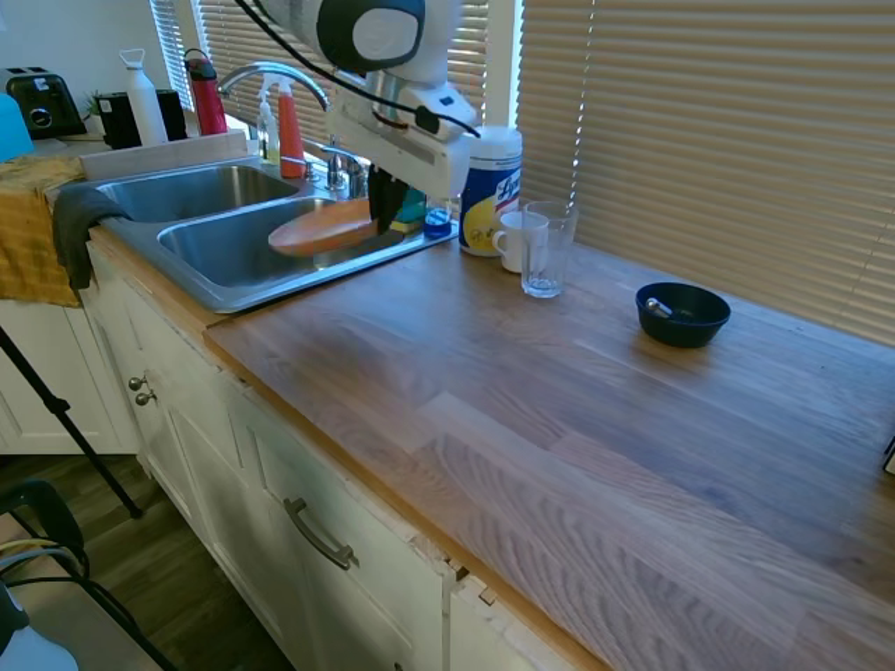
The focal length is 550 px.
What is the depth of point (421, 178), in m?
0.647
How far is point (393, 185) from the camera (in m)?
0.686
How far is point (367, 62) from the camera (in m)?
0.509
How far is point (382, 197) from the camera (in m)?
0.709
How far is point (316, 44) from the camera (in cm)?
49.9
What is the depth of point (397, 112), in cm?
59.6
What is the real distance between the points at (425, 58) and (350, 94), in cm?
12.3
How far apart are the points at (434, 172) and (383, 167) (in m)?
0.082
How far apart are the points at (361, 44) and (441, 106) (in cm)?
11.8
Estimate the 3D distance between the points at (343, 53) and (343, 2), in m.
0.042
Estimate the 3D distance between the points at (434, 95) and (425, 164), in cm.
7.5
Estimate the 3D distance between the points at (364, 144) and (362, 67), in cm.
15.8
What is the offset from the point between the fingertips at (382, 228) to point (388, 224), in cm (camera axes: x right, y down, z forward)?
0.9, -0.3, -1.5
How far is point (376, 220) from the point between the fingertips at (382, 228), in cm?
2.0
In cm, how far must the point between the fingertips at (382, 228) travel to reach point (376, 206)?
3.8
